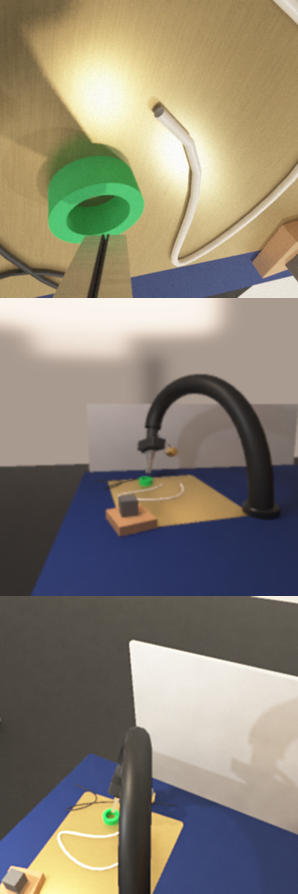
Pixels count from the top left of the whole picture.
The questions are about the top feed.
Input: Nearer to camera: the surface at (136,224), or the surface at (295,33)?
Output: surface at (295,33)
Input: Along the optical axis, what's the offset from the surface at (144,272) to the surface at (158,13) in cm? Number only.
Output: -14
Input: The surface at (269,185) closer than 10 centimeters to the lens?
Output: No.
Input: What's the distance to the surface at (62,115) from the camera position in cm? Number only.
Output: 10
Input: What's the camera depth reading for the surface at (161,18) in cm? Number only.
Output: 9
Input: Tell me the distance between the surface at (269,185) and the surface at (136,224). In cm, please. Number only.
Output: 12
